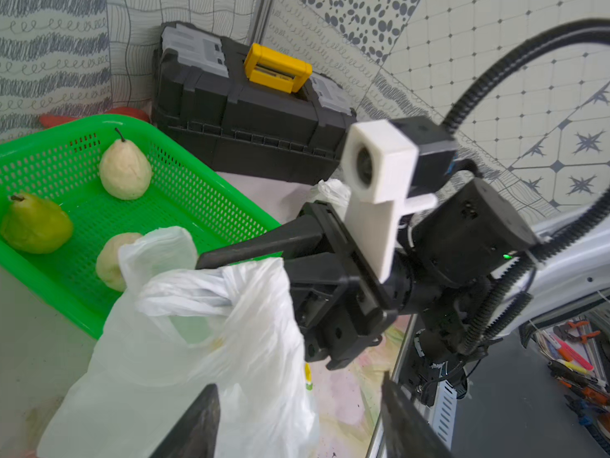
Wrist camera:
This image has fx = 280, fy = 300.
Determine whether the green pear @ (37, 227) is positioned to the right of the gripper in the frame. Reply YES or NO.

NO

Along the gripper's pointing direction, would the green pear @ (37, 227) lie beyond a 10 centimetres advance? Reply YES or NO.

YES

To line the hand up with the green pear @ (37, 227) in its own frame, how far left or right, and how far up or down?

31.4 centimetres to the left / 4.9 centimetres down

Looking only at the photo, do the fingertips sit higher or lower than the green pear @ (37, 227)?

lower

